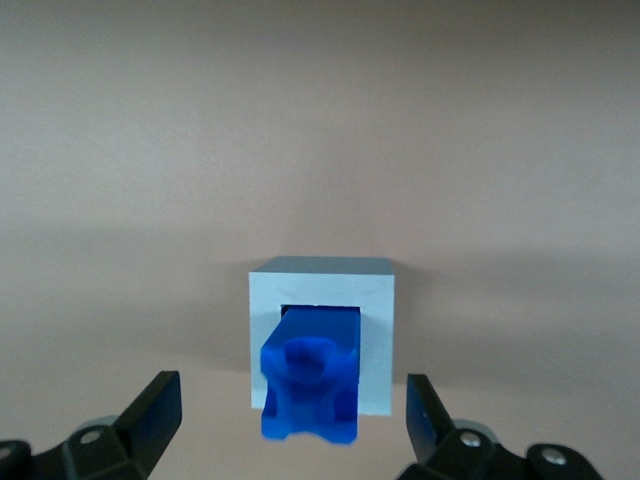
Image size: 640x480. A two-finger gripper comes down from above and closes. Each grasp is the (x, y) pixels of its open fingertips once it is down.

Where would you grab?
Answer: [[248, 346], [367, 421]]

